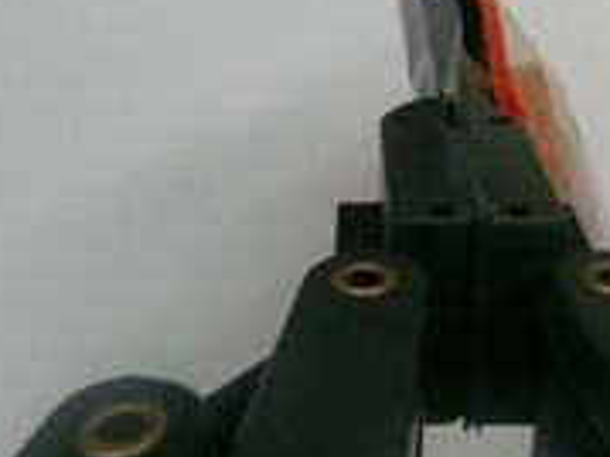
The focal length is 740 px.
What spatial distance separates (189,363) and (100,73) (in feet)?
0.390

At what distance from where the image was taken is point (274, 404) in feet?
0.210

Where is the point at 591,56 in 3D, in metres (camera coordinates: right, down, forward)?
(0.113, -0.068, 0.278)

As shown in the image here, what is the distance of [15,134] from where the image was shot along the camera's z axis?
260 mm

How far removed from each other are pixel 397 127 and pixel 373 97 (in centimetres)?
15.2

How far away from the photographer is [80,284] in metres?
0.228

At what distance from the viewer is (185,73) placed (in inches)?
10.81

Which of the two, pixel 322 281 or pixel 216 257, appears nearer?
pixel 322 281

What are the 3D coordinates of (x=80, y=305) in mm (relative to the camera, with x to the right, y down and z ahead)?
(-64, 22, 225)

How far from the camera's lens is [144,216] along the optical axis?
0.791 ft

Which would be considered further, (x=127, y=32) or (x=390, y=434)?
(x=127, y=32)

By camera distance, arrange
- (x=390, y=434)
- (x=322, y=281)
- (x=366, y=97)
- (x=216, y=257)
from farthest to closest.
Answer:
(x=366, y=97), (x=216, y=257), (x=322, y=281), (x=390, y=434)

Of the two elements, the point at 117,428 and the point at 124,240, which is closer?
the point at 117,428

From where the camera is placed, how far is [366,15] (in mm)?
291

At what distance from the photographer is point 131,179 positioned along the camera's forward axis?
9.80 inches

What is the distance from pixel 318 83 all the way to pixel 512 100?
0.143m

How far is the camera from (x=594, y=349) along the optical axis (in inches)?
2.62

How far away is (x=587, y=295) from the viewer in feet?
0.241

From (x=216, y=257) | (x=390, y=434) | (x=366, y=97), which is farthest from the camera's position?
(x=366, y=97)

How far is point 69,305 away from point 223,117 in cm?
8.2

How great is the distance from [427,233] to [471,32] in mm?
70

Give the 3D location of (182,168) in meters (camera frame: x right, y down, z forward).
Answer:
(-0.040, -0.020, 0.251)
